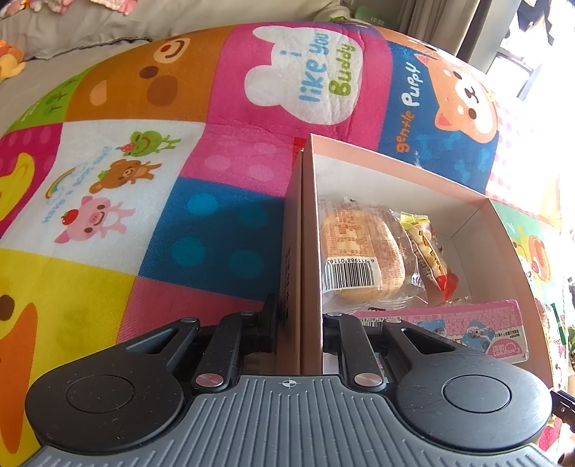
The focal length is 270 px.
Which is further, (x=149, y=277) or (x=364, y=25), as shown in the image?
(x=364, y=25)

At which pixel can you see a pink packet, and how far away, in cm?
(467, 327), 12.8 cm

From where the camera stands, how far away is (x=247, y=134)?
0.271m

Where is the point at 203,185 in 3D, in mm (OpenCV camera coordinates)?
(-70, -44, 215)

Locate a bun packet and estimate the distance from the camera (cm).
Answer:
[359,252], 16.6 cm

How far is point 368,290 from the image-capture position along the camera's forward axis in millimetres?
149

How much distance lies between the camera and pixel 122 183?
0.204 meters

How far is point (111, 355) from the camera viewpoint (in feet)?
0.201

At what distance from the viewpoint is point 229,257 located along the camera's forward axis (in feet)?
0.593

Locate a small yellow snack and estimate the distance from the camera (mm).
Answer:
(429,252), 192 mm

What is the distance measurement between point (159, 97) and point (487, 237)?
0.369 m

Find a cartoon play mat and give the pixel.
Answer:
(144,180)

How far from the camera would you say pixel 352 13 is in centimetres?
63.5

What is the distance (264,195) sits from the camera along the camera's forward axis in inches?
8.79

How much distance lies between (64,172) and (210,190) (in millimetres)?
198

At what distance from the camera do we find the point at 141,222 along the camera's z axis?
0.589ft

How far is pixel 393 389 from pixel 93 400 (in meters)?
0.075

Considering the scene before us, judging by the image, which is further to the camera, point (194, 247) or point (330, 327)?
point (194, 247)

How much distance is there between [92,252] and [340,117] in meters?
0.275

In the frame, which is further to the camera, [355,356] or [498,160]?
[498,160]

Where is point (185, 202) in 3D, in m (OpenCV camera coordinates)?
(-0.080, -0.027, 0.200)
